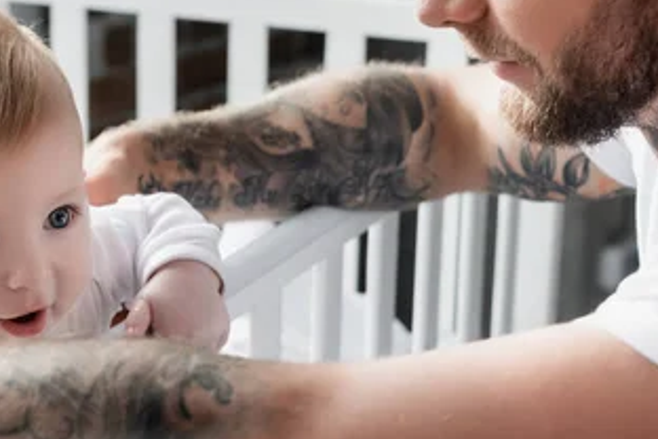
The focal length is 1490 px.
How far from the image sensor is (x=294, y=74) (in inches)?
103

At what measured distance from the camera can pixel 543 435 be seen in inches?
29.8

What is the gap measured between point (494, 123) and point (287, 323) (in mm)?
392

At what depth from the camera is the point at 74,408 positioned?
760 millimetres

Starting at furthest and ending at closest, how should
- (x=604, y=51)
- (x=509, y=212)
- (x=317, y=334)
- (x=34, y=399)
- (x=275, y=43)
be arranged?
(x=275, y=43), (x=509, y=212), (x=317, y=334), (x=604, y=51), (x=34, y=399)

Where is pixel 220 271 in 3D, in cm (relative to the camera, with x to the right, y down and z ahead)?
(-8, 4, 109)

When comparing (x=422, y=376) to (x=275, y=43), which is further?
(x=275, y=43)

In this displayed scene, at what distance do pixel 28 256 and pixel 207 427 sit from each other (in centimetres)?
32

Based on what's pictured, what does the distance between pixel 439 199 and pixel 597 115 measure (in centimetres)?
45

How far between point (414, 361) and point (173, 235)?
41 centimetres

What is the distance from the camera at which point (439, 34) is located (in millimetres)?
1626

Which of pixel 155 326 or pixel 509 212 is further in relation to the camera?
pixel 509 212

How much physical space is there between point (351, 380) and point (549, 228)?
921 mm

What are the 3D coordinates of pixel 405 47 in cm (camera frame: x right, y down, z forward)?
(14, -31, 271)

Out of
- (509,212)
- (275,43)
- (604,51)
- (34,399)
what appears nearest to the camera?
(34,399)

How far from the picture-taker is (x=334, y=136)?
1.44 metres

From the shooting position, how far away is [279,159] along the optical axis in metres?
1.42

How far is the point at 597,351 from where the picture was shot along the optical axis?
79cm

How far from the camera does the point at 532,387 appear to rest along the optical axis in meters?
0.77

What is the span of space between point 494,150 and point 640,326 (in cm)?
68

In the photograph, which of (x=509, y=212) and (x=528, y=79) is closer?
(x=528, y=79)

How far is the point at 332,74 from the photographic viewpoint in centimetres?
152

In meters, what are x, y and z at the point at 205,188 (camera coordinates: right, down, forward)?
(-0.12, -0.03, 1.42)
